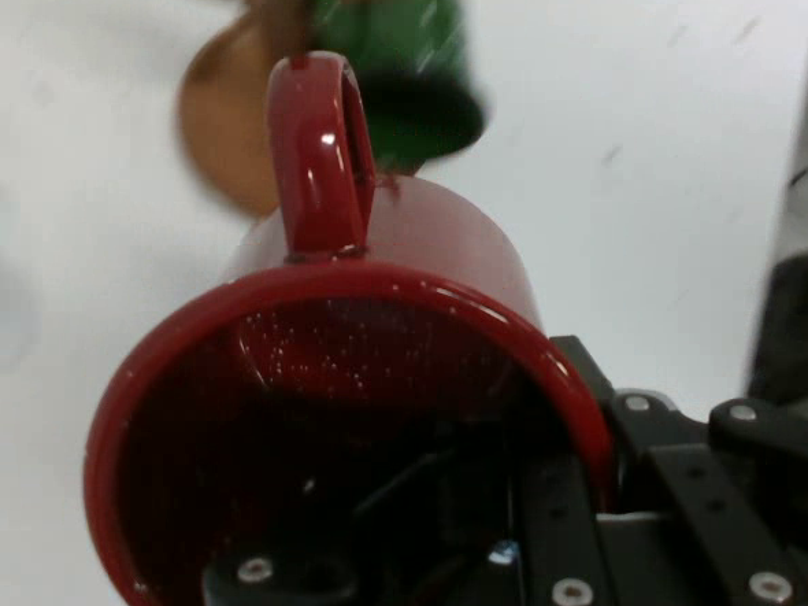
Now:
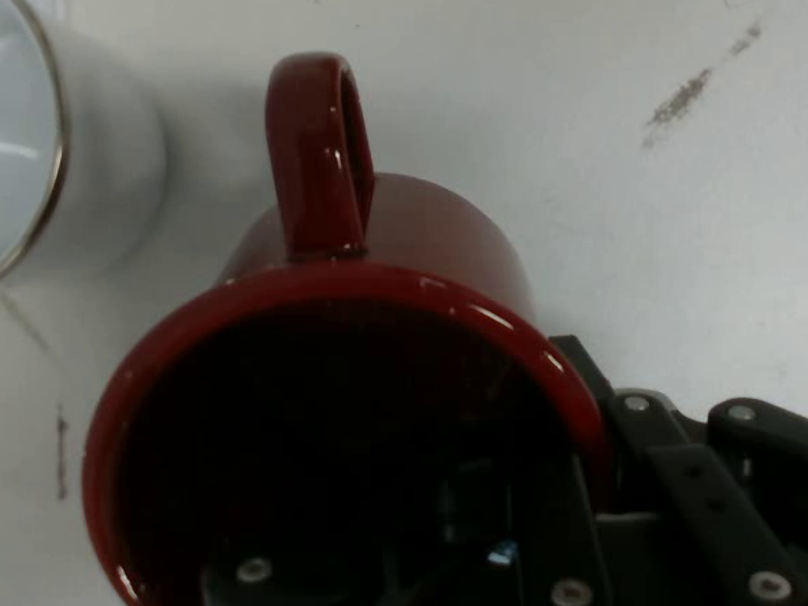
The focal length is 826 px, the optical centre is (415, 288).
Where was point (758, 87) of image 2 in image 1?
hidden
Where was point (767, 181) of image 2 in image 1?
hidden
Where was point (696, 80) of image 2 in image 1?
hidden
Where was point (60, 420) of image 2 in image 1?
out of view
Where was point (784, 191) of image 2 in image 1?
hidden
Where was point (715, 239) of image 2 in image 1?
hidden
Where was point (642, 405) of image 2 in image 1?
on the gripper
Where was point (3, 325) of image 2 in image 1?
out of view
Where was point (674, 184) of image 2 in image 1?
hidden
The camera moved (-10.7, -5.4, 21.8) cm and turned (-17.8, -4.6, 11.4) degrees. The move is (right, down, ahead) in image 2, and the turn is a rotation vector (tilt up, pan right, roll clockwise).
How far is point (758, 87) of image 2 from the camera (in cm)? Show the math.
Match in image 1: hidden, so can't triangulate
Estimated depth ≈ 24.8 cm
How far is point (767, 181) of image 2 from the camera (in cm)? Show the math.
Match in image 1: hidden, so can't triangulate
Estimated depth ≈ 25.0 cm
